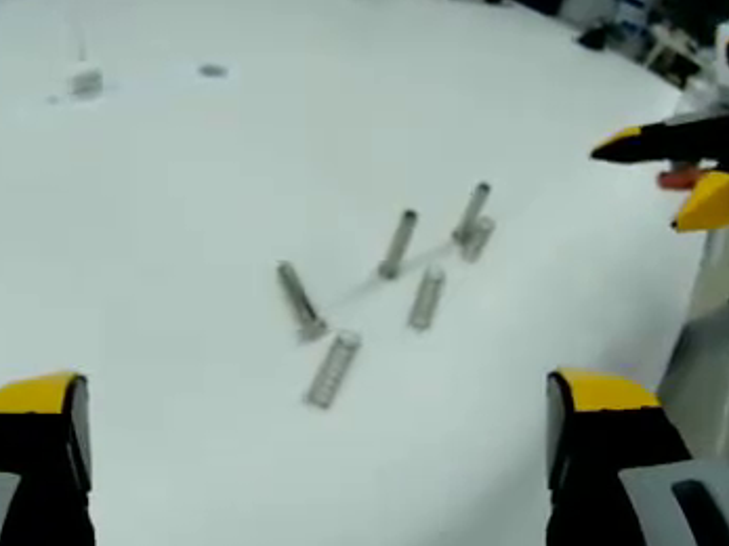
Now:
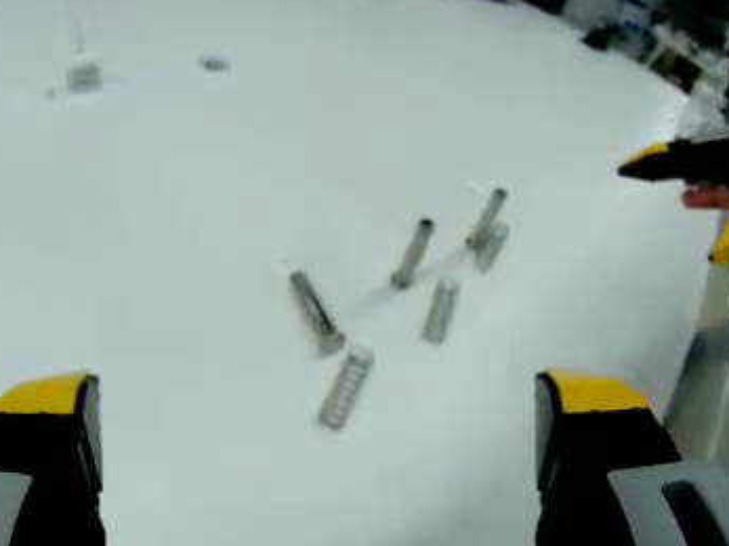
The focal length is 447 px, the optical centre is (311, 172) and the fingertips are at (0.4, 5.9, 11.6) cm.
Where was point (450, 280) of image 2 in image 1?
[436, 269]
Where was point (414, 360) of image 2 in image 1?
[401, 345]
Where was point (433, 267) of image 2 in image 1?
[420, 258]
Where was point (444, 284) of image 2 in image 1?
[430, 274]
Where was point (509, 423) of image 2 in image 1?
[496, 406]
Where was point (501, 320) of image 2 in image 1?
[487, 307]
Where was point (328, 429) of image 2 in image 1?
[316, 408]
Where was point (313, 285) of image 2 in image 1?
[300, 276]
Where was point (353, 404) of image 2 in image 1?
[341, 383]
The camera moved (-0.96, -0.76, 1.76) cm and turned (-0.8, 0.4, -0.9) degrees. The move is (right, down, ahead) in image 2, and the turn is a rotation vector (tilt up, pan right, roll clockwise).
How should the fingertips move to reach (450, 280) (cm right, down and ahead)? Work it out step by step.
Match in image 1: (436, 269)
Lens distortion: too large to triangulate
Depth by eye ≈ 31.1 cm
Right of the camera ≈ 10.2 cm
Down from the camera ≈ 8.0 cm
From the fingertips = (right, down, depth) - fingertips = (10.2, 8.0, 31.1) - (0.4, 5.9, 11.6) = (9.8, 2.1, 19.5) cm
Between the fingers? no
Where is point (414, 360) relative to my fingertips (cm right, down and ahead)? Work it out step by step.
Match in image 1: (401, 345)
Lens distortion: too large to triangulate
Depth by eye ≈ 25.9 cm
Right of the camera ≈ 6.5 cm
Down from the camera ≈ 11.9 cm
From the fingertips = (right, down, depth) - fingertips = (6.5, 11.9, 25.9) - (0.4, 5.9, 11.6) = (6.1, 6.0, 14.3) cm
Between the fingers? no
